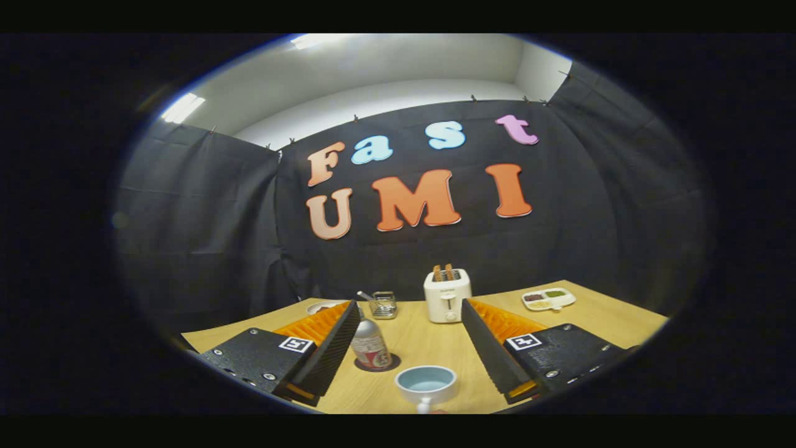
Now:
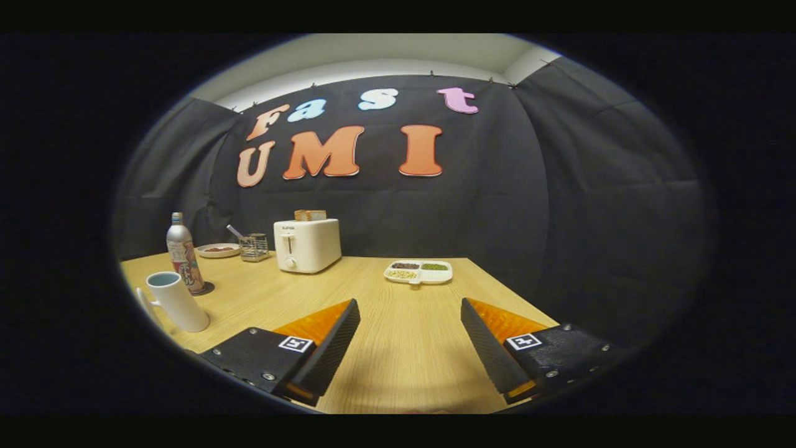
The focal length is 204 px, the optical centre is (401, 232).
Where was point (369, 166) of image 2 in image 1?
[467, 212]
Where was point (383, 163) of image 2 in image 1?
[479, 208]
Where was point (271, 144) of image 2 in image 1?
[347, 192]
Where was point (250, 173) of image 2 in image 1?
[330, 224]
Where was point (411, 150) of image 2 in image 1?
[502, 191]
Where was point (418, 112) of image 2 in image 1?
[491, 149]
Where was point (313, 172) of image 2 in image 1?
[412, 222]
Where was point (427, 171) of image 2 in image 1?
[520, 211]
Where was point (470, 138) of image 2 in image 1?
[544, 172]
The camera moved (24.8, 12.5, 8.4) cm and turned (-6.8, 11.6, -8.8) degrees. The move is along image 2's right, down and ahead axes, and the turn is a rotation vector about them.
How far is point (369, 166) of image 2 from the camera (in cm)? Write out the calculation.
Same point in image 1: (467, 212)
Lens distortion: too large to triangulate
Depth ≈ 72.3 cm
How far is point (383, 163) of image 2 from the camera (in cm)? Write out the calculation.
Same point in image 1: (479, 208)
Lens distortion: too large to triangulate
Depth ≈ 71.9 cm
